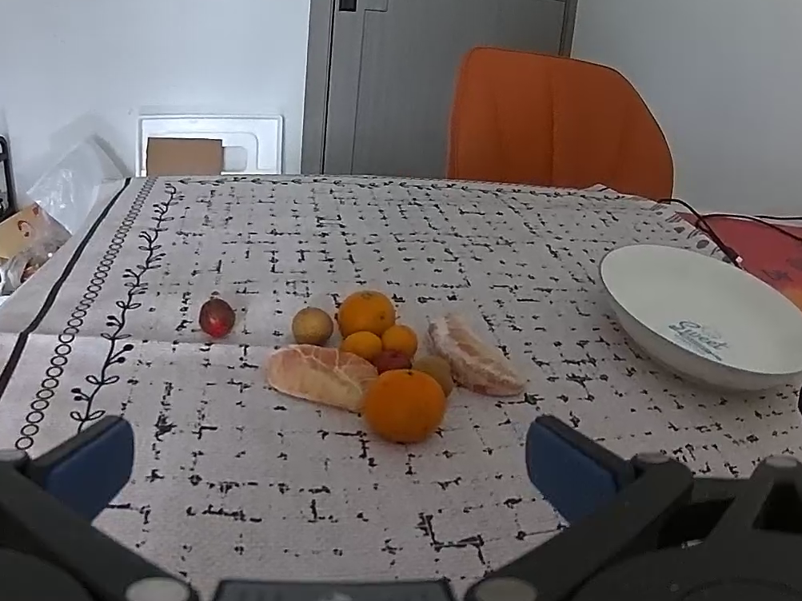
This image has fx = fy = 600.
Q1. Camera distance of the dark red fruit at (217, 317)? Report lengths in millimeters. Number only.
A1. 381

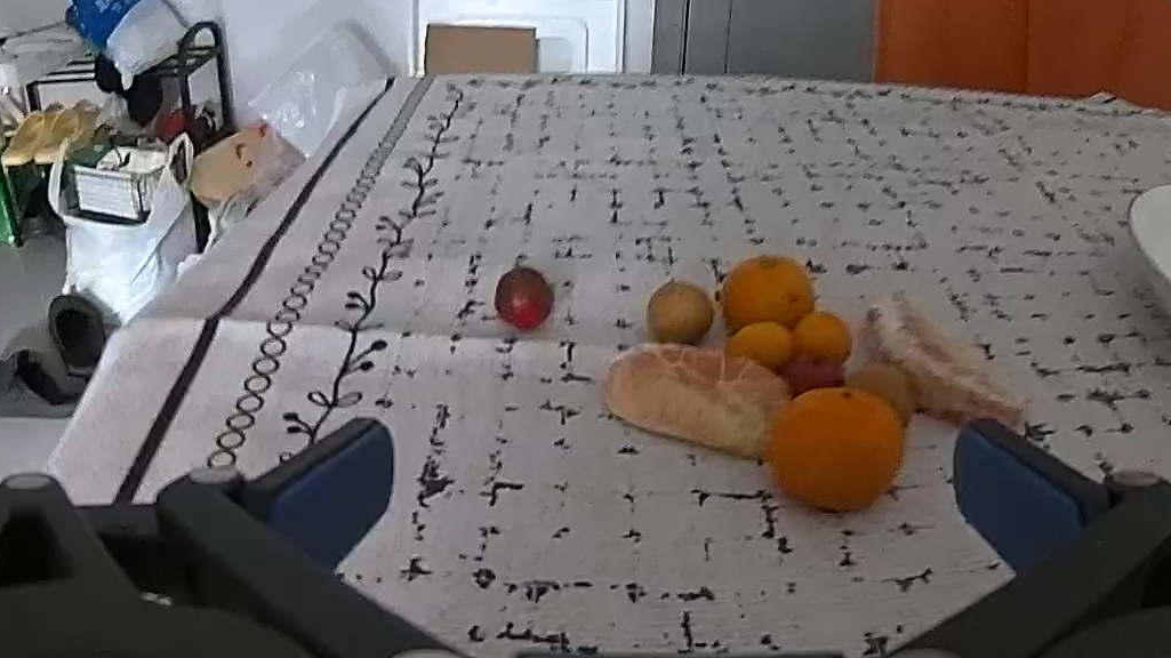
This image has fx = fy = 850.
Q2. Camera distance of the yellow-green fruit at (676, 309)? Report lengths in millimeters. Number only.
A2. 333

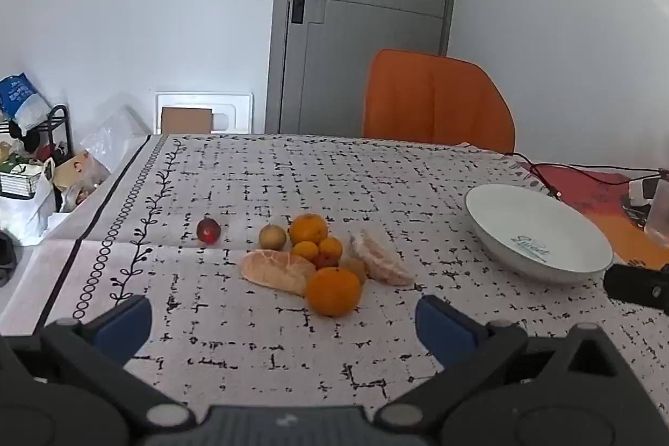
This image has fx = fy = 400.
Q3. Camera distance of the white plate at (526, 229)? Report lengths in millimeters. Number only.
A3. 455

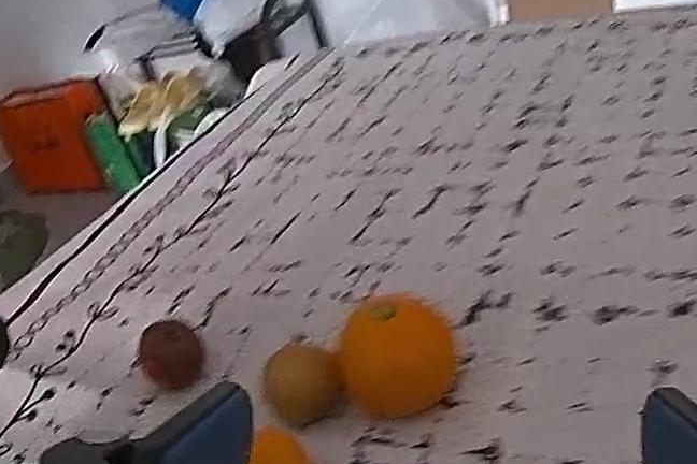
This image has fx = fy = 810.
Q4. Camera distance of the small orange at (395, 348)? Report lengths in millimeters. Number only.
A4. 234

